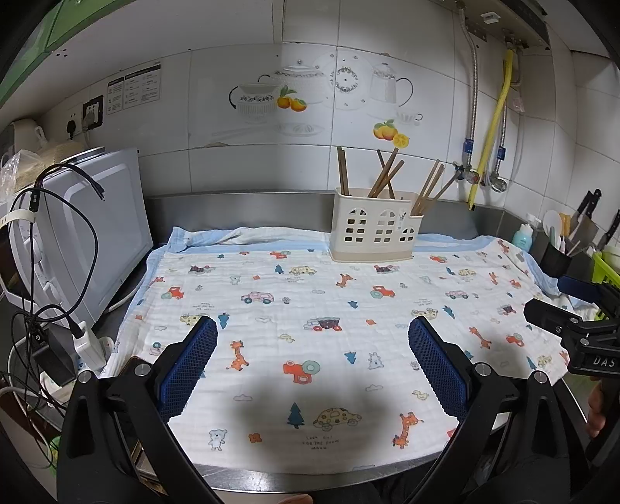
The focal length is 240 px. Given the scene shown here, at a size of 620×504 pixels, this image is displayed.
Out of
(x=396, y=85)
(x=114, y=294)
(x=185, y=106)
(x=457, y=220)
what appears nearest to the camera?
(x=114, y=294)

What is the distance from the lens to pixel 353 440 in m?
0.187

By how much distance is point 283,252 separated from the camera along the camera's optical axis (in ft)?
1.667

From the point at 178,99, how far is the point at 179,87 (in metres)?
0.030

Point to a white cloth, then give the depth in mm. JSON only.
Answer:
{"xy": [310, 310], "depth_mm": 362}

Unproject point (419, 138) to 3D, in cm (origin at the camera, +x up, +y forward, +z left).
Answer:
(28.5, 51.5, -27.1)

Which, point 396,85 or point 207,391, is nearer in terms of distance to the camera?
point 207,391

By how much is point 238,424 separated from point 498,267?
26.04 inches

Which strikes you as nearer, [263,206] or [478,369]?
[478,369]

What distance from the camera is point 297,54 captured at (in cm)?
38.8

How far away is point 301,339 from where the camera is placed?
1.023 ft

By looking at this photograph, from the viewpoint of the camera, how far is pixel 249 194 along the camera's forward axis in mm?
510

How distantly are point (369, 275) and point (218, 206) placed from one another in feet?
1.188

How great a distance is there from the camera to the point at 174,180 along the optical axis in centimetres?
48.9

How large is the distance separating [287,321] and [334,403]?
0.143 m

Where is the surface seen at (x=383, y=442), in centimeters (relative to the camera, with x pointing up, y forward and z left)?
(-20.0, 18.2, -7.4)

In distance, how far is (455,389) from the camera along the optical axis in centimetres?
6.1

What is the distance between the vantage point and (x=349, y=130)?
1.614 ft
